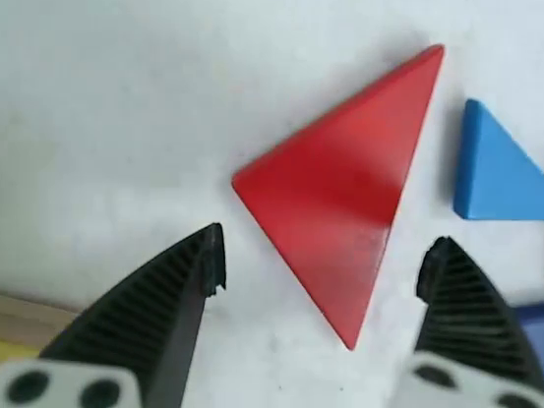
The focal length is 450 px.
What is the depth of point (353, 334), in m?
0.172
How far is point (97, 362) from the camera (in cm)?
8.1
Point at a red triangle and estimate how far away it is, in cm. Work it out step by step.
Position in the image: (324, 194)
Edges: (260, 156), (400, 198)
Span in the image = √((400 - 260)² + (198 - 156)²) = 146 px
True span ≈ 5.1 cm
Distance from the camera = focal length · true span / span in the image = 450 · 5.1 / 146 = 15.7 cm
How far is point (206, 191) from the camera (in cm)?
15.9
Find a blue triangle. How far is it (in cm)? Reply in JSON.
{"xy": [501, 184], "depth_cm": 14.6}
